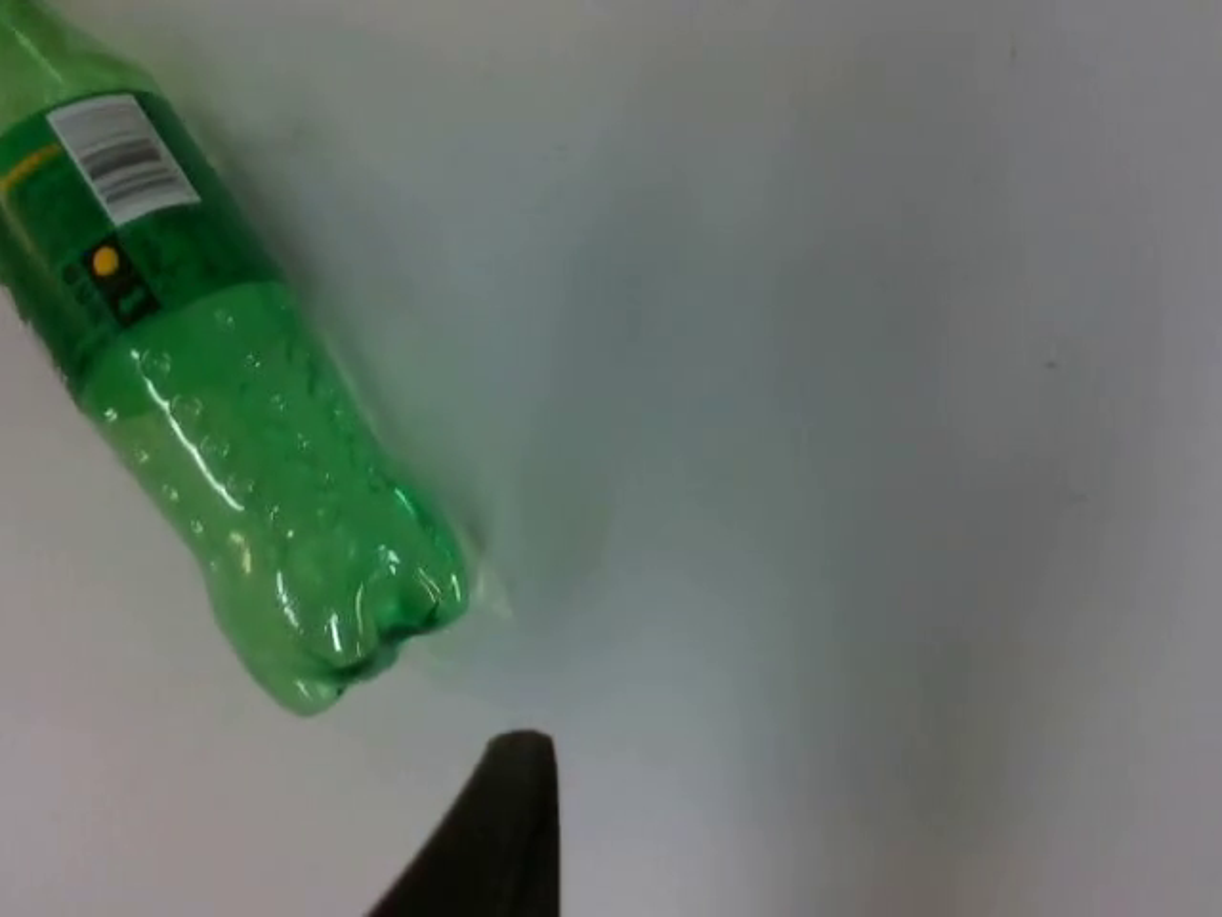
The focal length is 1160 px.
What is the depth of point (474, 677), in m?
0.330
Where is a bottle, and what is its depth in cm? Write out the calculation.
Position in the image: (163, 314)
Endpoints: (80, 408), (281, 276)
Span in pixels = √((281 - 80)² + (408 - 276)²) = 240 px
Physical span ≈ 5.9 cm
Distance from the camera = focal length × physical span / span in pixels = 1160 × 5.9 / 240 = 28.5 cm
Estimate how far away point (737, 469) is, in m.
0.327
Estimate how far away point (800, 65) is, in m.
0.330
